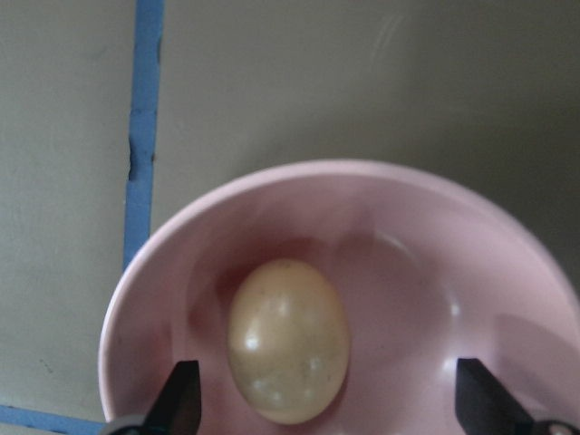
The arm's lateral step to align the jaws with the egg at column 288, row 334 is 1.4 cm left.
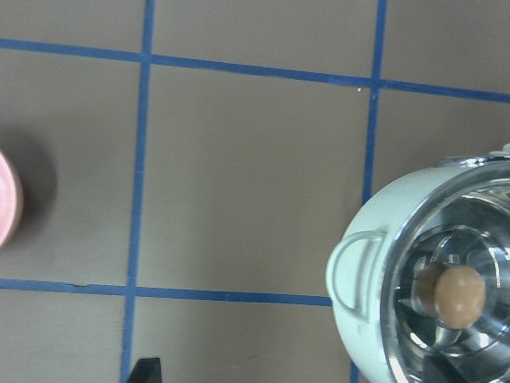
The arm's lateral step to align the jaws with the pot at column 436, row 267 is 16.2 cm right.
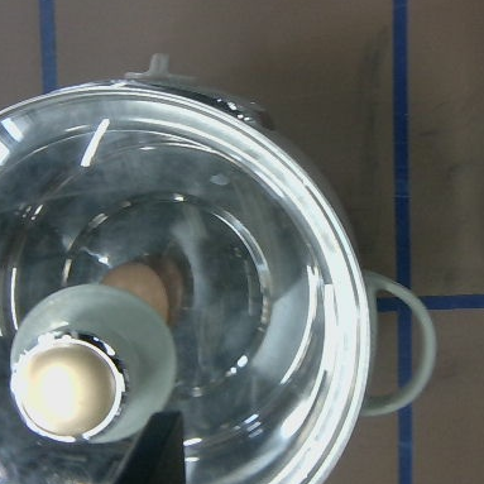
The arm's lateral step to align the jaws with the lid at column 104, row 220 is 12.7 cm left.
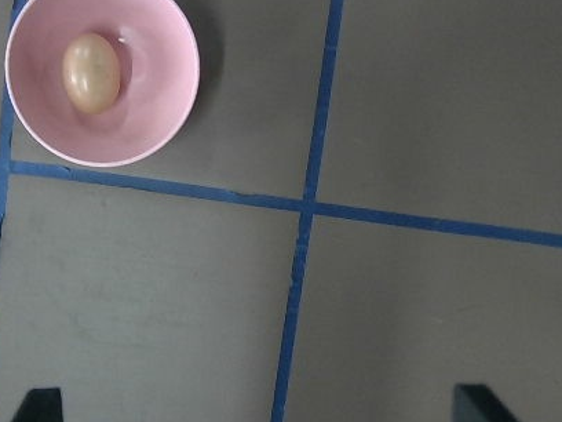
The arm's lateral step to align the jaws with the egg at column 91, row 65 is 9.3 cm left.
